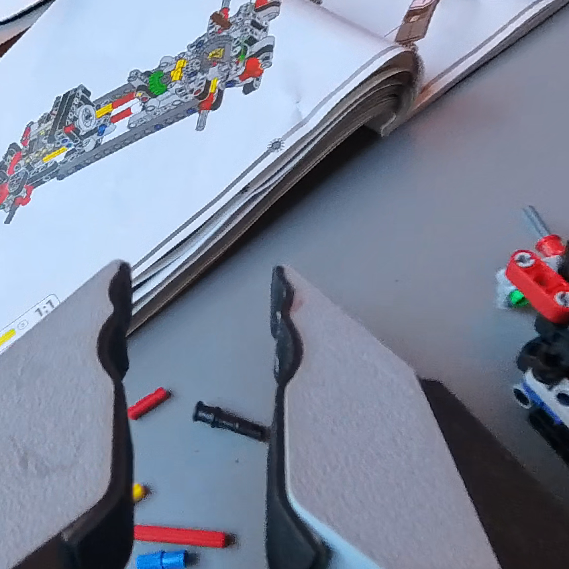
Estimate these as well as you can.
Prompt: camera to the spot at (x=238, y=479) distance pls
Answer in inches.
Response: 6.7 in or so.

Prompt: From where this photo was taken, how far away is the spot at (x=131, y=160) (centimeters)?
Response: 23.1 cm or so.

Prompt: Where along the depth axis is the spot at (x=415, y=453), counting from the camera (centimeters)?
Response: Roughly 8.2 cm from the viewpoint.

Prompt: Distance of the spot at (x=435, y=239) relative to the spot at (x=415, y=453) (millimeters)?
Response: The distance is about 144 mm.

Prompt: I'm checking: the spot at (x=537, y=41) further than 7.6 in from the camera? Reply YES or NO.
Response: YES

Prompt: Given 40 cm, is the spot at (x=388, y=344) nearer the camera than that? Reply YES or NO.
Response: YES

